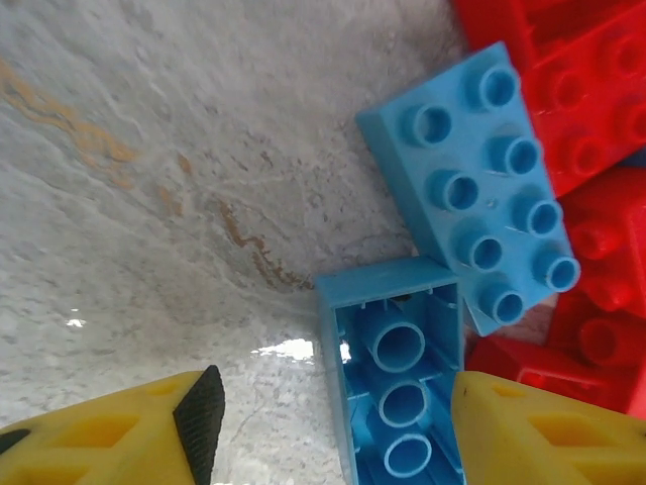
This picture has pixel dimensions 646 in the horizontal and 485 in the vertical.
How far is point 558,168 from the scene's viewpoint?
95mm

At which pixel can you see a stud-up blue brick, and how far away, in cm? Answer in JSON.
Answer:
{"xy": [474, 192], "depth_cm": 8.8}

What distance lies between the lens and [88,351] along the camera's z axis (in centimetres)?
10.0

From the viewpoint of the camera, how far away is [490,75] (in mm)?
84

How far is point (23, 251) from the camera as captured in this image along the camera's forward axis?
9.1 cm

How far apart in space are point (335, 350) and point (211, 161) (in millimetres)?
54

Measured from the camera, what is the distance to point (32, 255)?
0.302 feet

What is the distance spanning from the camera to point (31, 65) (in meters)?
0.083

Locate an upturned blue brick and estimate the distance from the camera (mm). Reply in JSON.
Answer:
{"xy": [399, 393], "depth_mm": 102}

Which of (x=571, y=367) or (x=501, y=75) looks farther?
(x=571, y=367)

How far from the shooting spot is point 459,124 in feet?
0.283

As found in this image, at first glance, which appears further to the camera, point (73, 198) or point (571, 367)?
point (571, 367)

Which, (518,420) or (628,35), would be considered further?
(628,35)

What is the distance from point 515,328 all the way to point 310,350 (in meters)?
0.067

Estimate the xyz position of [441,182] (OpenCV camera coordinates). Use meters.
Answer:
(0.025, -0.013, 0.086)

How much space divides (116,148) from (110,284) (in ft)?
0.109

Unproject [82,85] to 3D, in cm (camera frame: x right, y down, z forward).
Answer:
(-5.4, -3.5, 8.6)

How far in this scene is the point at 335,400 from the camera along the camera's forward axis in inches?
4.34
